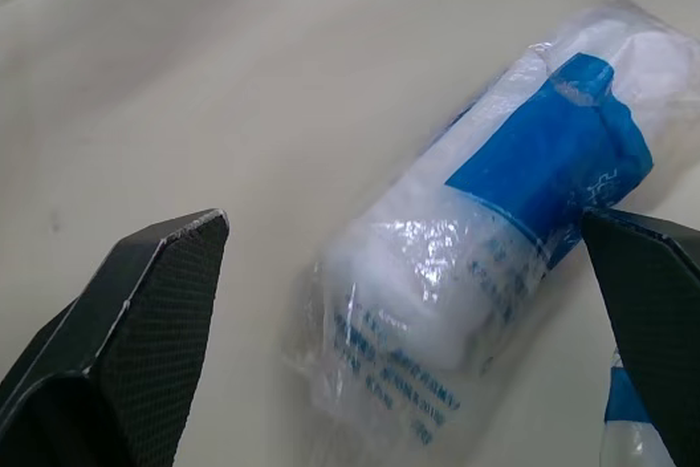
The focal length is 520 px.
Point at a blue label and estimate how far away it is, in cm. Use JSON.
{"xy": [570, 151], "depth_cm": 10.1}
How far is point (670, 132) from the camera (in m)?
0.11
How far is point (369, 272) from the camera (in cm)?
9.8
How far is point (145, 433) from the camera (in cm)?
6.4
